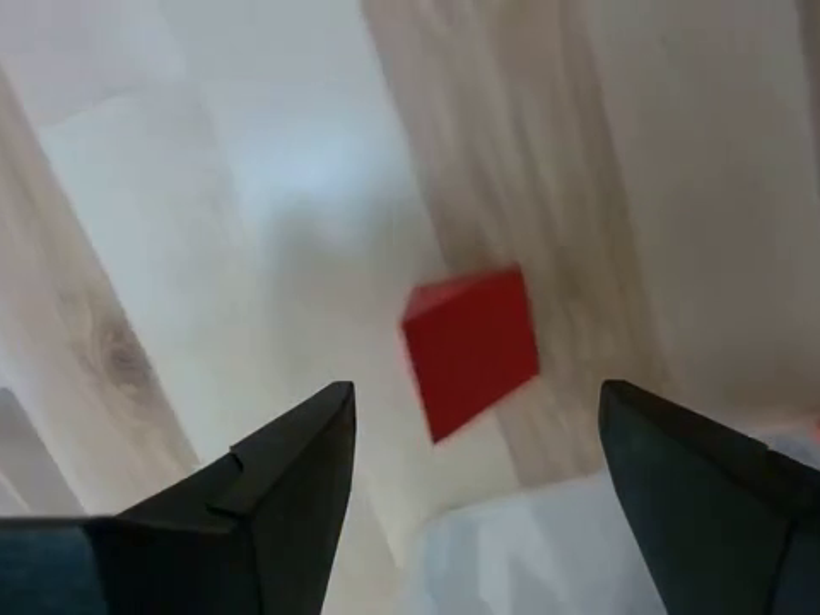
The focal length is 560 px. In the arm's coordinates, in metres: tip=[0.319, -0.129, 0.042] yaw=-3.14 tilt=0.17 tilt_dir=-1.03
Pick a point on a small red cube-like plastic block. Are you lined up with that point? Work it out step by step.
Small red cube-like plastic block: at (467, 330)
Where the gripper would land: (476, 381)
Gap right in the picture ~ -0.002 m
Gap up in the picture ~ 0.011 m
Picture right, in the arm's axes = (cos(yaw), sin(yaw)) = (cos(-3.14), sin(-3.14)) = (-1.000, -0.002)
Picture up, in the arm's axes = (-sin(yaw), cos(yaw)) = (0.002, -1.000)
Move = gap right * picture right + gap up * picture up = -0.002 * (-1.000, -0.002) + 0.011 * (0.002, -1.000) = (0.002, -0.011) m
Target = tip + move = (0.319, -0.129) + (0.002, -0.011) = (0.321, -0.140) m
Length of the move = sqrt(0.002**2 + (-0.011)**2) = 0.011 m
Lined up (within 0.02 m)? 0.011 < 0.02, so yes
